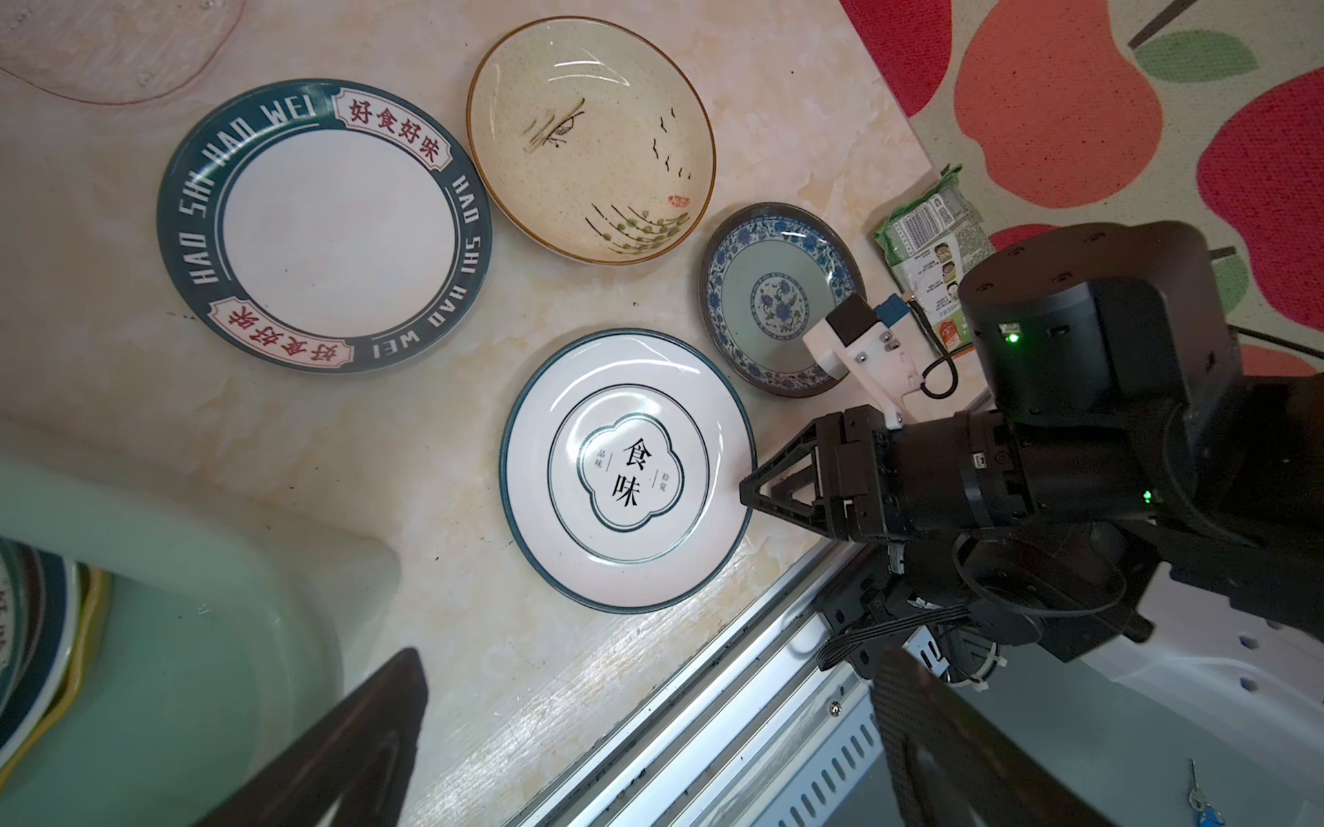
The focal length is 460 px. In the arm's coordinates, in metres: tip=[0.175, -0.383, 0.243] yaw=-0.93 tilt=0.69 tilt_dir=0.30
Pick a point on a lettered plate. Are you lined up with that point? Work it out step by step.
Lettered plate: at (324, 219)
Going straight down, the gripper lands at: (559, 550)
Offset right in the picture ≈ -0.154 m
Offset up in the picture ≈ 0.198 m
Picture right, in the arm's axes = (cos(yaw), sin(yaw)) = (cos(-0.93), sin(-0.93)) = (0.598, -0.802)
Picture up, in the arm's axes = (-sin(yaw), cos(yaw)) = (0.802, 0.598)
Move = offset right × picture right + offset up × picture up = -0.154 × (0.598, -0.802) + 0.198 × (0.802, 0.598) = (0.067, 0.242) m
Goal = tip + move = (0.175, -0.383) + (0.067, 0.242) = (0.242, -0.141) m
Distance to move = √(0.067² + 0.242²) = 0.251 m
Lined up (within 0.02 m)? 0.251 ≥ 0.02, so no
